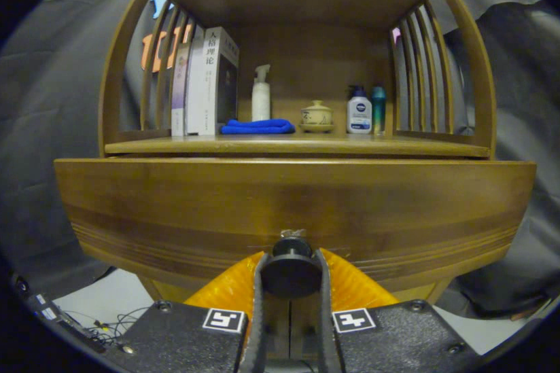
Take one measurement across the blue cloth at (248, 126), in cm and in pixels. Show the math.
True size ≈ 14.2 cm
Edges: (221, 127), (293, 126)
Size in pixels = √((293 − 221)² + (127 − 126)²) = 72 px
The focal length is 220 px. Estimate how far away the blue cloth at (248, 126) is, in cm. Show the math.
Depth = focal length × true size / size in pixels = 220 × 14.2 / 72 = 43.4 cm
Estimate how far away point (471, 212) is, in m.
0.141
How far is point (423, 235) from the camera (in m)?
0.142
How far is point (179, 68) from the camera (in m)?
0.375
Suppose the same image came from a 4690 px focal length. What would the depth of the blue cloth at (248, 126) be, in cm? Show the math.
Depth = focal length × true size / size in pixels = 4690 × 14.2 / 72 = 925.0 cm
